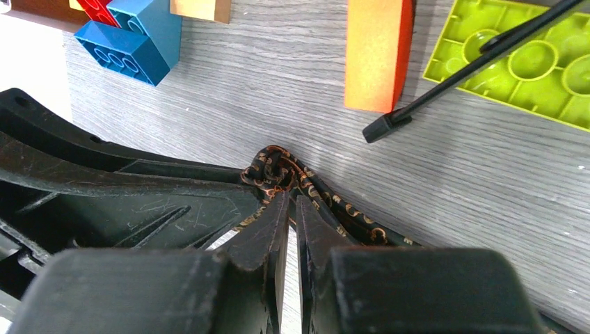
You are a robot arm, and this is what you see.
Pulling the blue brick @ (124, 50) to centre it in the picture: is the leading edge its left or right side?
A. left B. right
B
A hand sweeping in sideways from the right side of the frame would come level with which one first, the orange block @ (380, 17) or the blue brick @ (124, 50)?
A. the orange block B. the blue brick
A
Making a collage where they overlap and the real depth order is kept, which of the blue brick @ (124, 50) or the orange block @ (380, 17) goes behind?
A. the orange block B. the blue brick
B
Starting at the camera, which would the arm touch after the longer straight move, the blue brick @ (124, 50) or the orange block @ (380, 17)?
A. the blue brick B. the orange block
A
